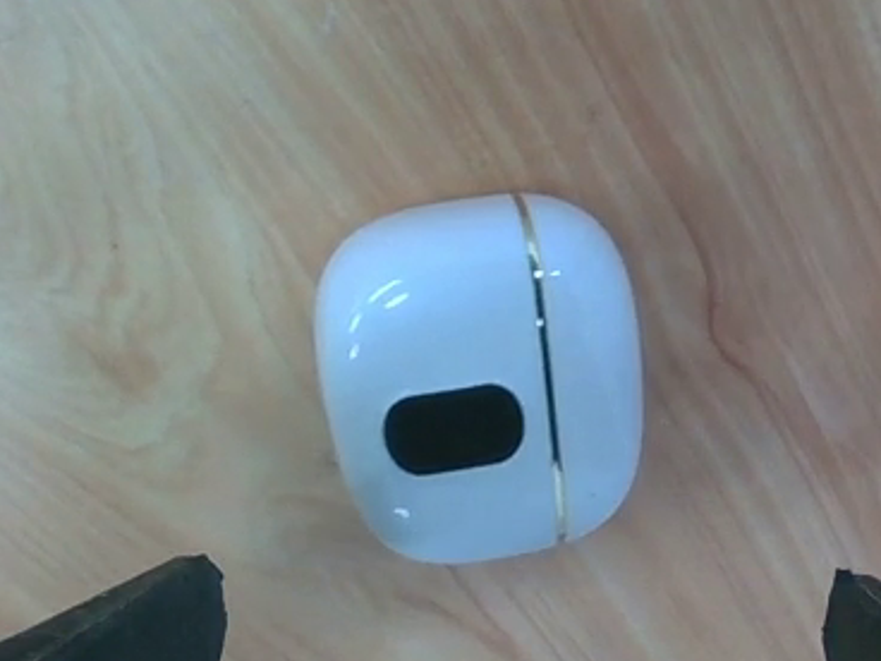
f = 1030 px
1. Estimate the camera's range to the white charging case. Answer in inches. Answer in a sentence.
Its depth is about 5.1 inches.
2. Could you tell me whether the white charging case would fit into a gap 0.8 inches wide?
Nope
